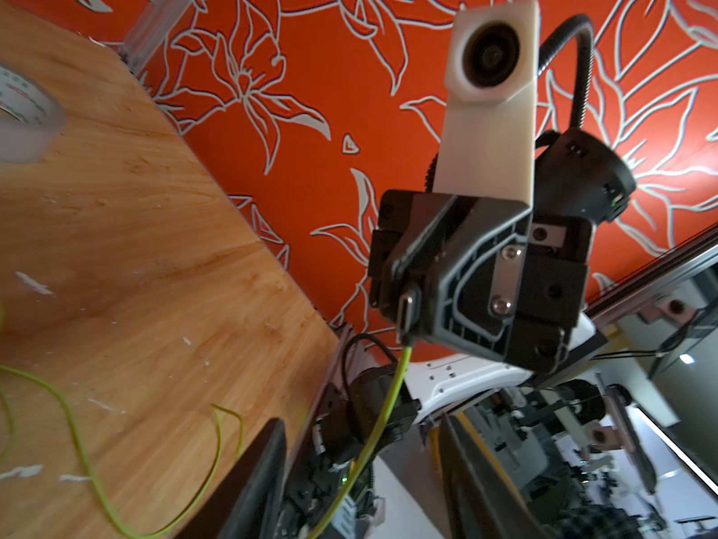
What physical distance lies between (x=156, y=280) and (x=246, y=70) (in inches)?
19.40

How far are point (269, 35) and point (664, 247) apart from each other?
0.916 meters

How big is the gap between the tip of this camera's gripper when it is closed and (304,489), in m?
0.335

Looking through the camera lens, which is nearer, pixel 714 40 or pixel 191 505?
pixel 191 505

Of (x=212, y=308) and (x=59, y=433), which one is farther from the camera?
(x=212, y=308)

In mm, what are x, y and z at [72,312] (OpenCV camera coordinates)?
(-258, 36, 272)

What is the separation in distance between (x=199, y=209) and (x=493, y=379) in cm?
53.2

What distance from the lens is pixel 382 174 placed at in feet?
2.141

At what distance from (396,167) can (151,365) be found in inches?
21.14

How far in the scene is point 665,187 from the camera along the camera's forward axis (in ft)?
1.963

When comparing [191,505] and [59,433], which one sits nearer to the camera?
[59,433]

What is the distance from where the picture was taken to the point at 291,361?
1.580 feet

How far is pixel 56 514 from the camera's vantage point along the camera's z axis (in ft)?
0.657

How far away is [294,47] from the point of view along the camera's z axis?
61.2 cm

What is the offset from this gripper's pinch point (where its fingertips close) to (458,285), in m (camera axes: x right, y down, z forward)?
(0.037, -0.042, 0.015)

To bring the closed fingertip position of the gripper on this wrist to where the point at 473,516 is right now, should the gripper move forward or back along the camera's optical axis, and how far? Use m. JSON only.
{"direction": "back", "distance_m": 0.030}

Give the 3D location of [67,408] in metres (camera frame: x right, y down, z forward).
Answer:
(-0.222, 0.099, 0.233)

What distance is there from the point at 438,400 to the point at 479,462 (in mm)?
369

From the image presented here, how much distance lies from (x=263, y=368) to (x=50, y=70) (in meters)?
0.491

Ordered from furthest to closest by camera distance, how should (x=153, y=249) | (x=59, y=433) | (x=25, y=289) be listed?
(x=153, y=249) > (x=25, y=289) > (x=59, y=433)

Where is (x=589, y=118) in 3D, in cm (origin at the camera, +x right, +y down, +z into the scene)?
(45.4, -27.8, 58.5)

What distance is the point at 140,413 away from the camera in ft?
0.890

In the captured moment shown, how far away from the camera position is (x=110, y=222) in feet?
1.168

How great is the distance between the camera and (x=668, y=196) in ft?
1.972

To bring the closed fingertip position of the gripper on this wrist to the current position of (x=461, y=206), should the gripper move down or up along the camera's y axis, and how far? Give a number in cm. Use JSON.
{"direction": "up", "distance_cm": 7.6}

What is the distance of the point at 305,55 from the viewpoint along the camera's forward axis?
61.3 centimetres

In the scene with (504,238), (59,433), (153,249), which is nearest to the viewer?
(504,238)
